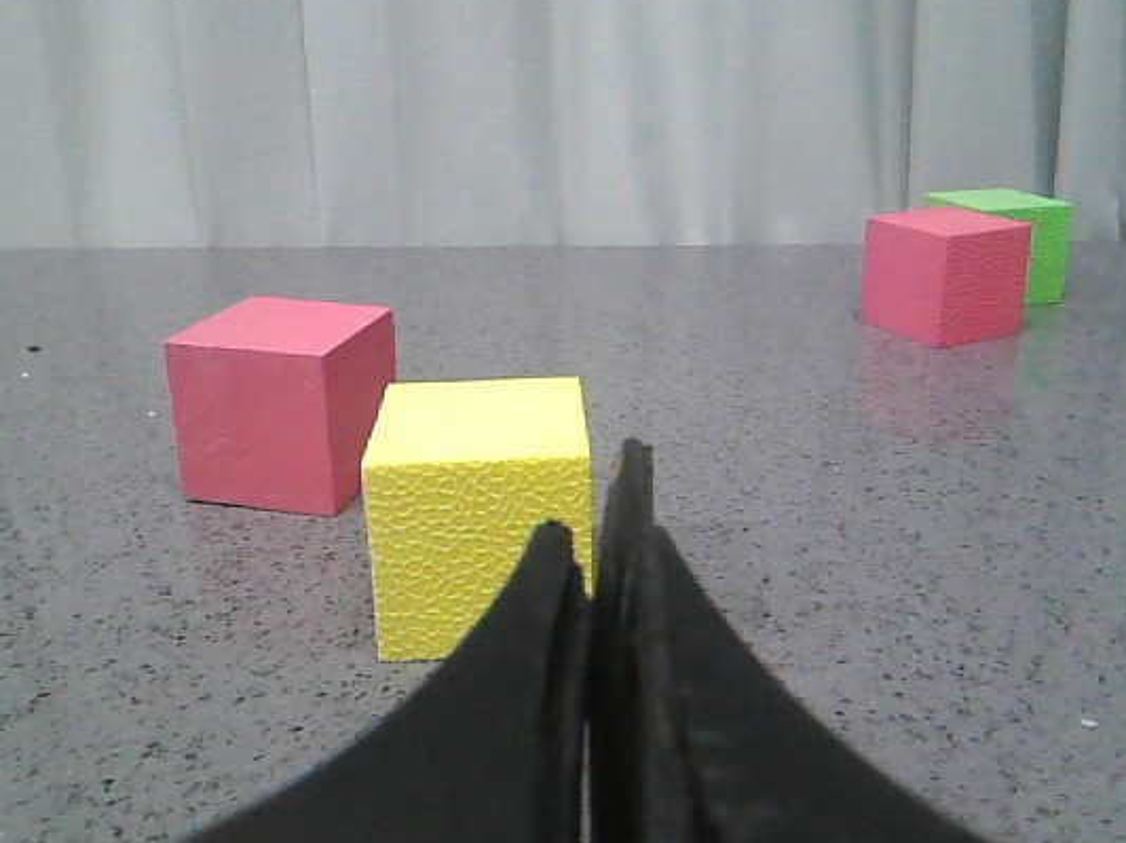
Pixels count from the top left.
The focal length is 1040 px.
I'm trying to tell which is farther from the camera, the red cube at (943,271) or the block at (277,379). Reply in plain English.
Out of the red cube at (943,271) and the block at (277,379), the one further from the camera is the red cube.
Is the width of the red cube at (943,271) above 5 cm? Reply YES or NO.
YES
